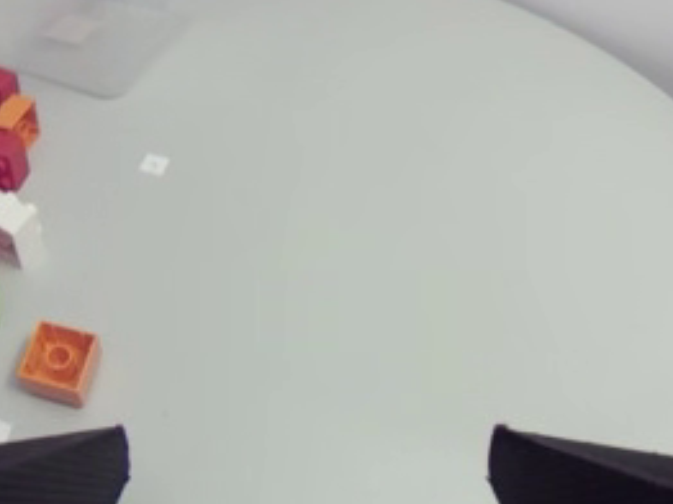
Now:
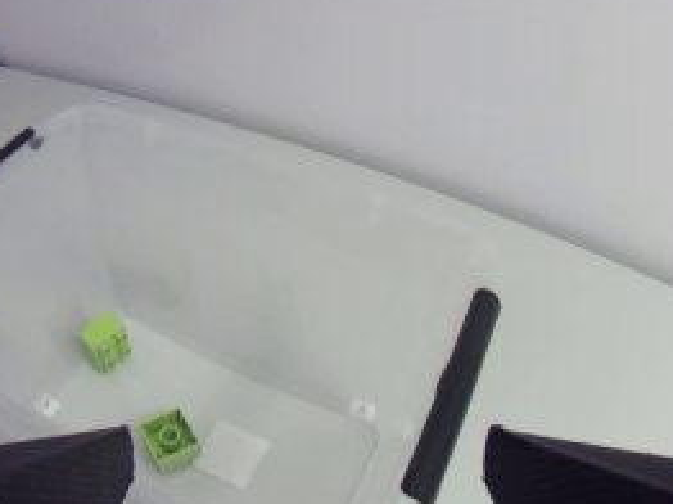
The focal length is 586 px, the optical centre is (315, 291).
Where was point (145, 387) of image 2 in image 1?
[11, 8]
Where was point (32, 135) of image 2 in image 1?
out of view
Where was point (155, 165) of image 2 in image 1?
out of view
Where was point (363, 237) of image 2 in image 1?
out of view
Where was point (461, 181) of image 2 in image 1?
out of view
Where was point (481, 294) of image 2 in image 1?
out of view
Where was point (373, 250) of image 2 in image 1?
out of view
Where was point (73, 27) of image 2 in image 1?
out of view
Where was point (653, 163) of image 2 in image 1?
out of view
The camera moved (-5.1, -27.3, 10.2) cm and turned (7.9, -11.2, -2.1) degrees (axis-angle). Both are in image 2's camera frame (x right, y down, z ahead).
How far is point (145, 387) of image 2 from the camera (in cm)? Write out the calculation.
Same point in image 1: (11, 8)
Lens distortion: too large to triangulate
Depth ~ 41.5 cm
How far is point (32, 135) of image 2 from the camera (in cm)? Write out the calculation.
Same point in image 1: out of view, so can't triangulate
Depth ~ 31.4 cm
